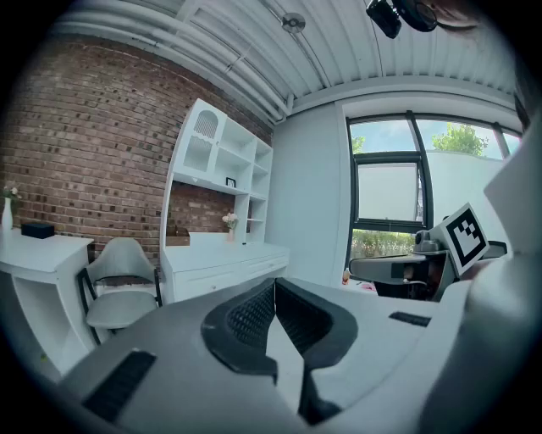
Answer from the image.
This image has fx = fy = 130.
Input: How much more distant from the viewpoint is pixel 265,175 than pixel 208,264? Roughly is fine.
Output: about 0.9 meters
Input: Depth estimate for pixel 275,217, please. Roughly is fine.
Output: about 1.7 meters
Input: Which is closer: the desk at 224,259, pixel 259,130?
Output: the desk at 224,259
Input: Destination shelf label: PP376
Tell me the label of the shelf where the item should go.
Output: The item should go to the shelf labelled PP376.
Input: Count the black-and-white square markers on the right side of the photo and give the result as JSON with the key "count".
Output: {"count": 1}
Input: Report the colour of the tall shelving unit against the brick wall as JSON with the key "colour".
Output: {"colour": "white"}
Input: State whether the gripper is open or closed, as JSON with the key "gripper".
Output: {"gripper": "open"}
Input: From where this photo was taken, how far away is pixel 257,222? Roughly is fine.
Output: about 1.5 meters
